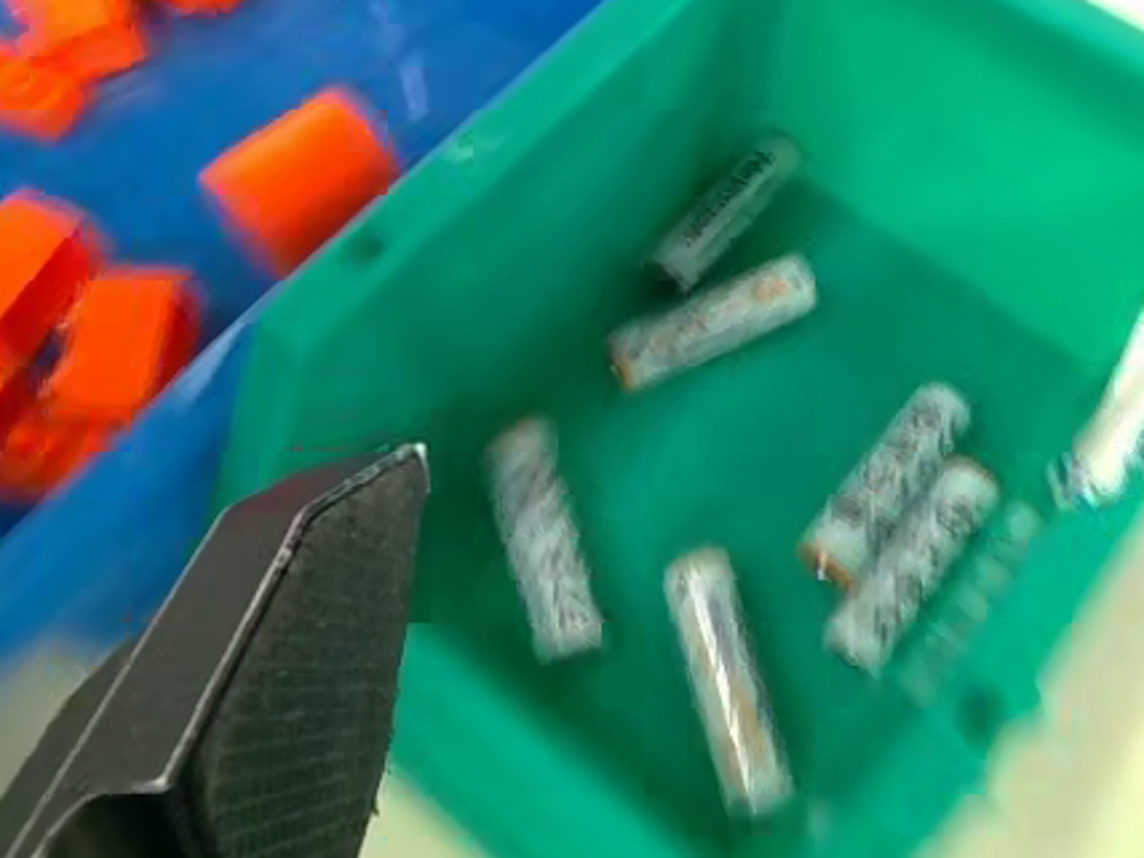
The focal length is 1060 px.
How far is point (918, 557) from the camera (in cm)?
21.6
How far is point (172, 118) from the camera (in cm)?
25.5
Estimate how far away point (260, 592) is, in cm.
6.6
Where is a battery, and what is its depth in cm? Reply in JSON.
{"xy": [701, 581], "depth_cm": 21.0}
